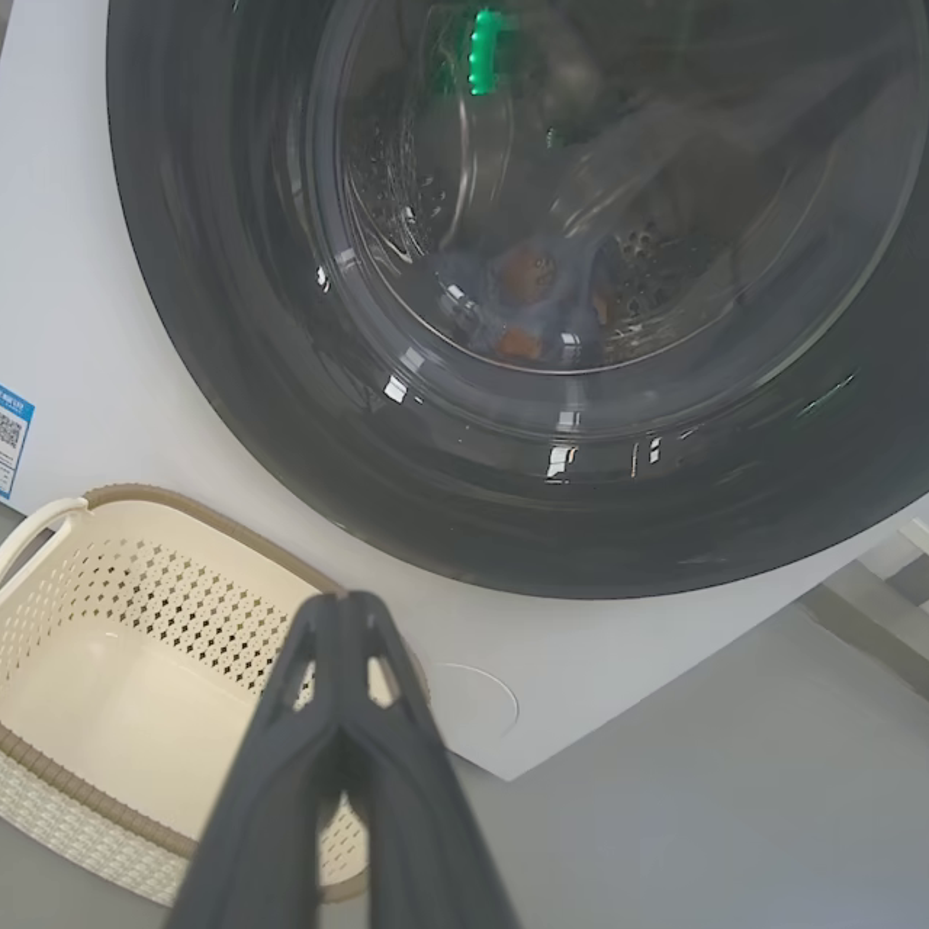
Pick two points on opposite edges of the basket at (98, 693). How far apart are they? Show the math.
Real size ≈ 22.7 cm
Endpoints: (26, 833), (198, 504)
Apparent size = sqrt((198 - 26)^2 + (833 - 504)^2) = 371 px
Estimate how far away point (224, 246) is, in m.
0.370
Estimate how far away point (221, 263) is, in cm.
37.4
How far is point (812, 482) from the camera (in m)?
0.371
